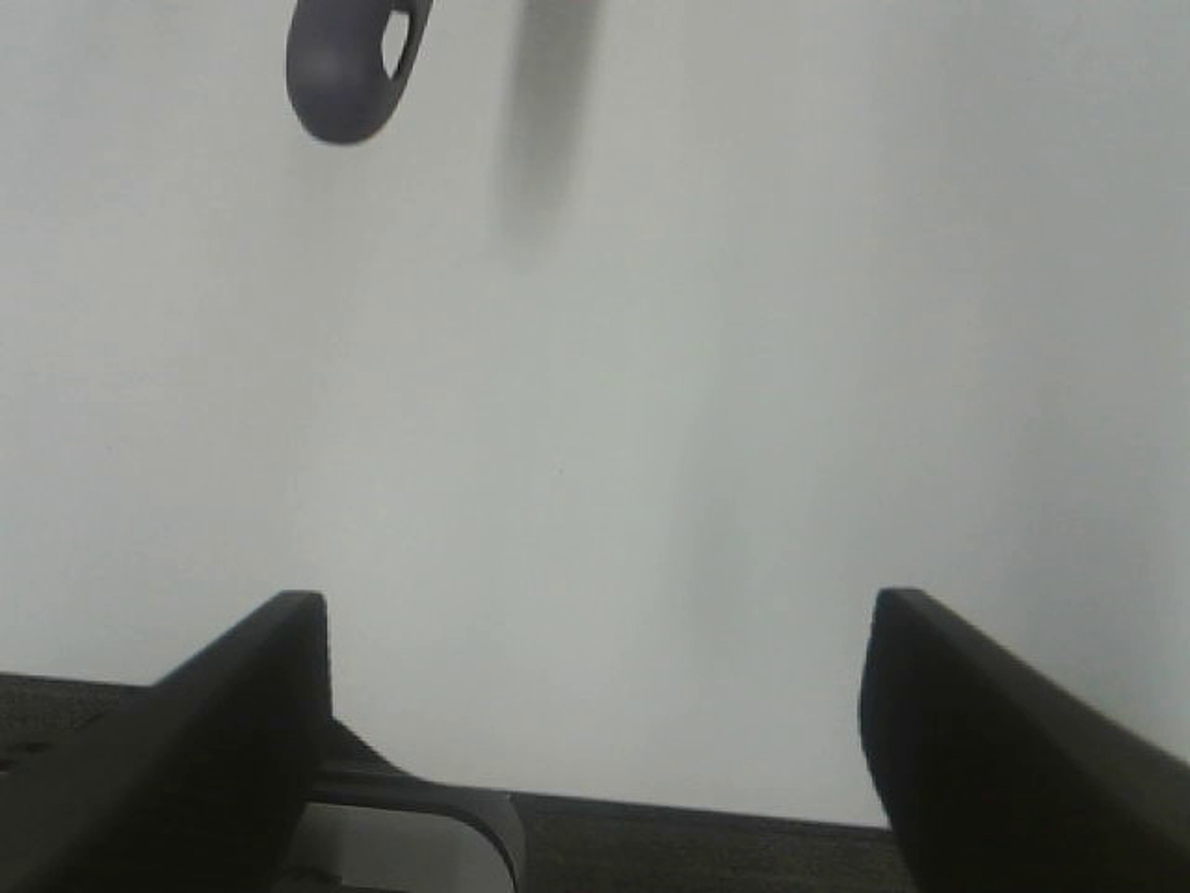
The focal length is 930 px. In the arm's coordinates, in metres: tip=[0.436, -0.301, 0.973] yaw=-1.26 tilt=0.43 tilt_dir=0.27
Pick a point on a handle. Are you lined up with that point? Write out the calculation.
Handle: at (344, 93)
Where the gripper would land: (569, 534)
Gap right in the image ~ -0.058 m
Gap up in the image ~ 0.116 m
Image right, in the arm's axes = (cos(yaw), sin(yaw)) = (cos(-1.26), sin(-1.26)) = (0.306, -0.952)
Image up, in the arm's axes = (-sin(yaw), cos(yaw)) = (0.952, 0.306)
Move = gap right * image right + gap up * image up = -0.058 * (0.306, -0.952) + 0.116 * (0.952, 0.306) = (0.093, 0.091) m
New position = tip + move = (0.436, -0.301) + (0.093, 0.091) = (0.529, -0.210) m
Distance to move = sqrt(0.093**2 + 0.091**2) = 0.130 m
Lined up (within 0.02 m)? 0.130 >= 0.02, so no
